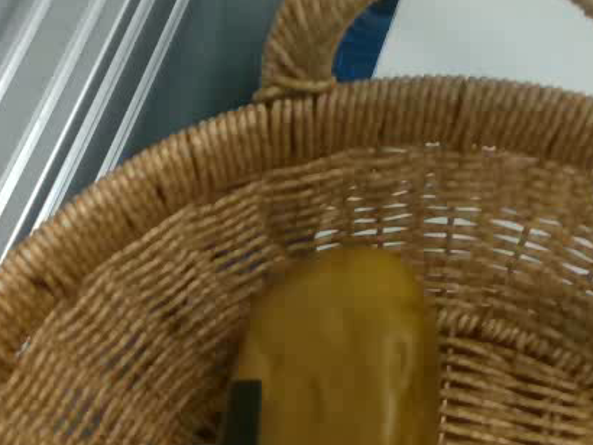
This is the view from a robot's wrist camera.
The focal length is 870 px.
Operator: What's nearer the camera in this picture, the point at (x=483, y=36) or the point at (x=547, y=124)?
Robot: point at (x=547, y=124)
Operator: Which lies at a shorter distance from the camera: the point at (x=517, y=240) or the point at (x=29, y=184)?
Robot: point at (x=517, y=240)
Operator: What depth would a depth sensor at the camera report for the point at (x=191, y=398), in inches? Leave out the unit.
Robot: 10.6
